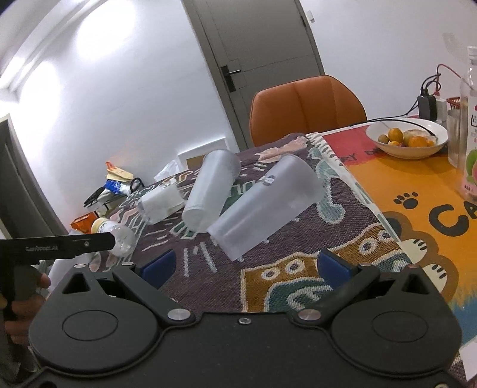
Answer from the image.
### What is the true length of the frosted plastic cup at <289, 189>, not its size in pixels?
15.0 cm

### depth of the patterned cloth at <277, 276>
23.5 cm

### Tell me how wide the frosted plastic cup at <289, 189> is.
6.4 cm

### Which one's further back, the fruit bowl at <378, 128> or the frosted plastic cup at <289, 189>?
the fruit bowl

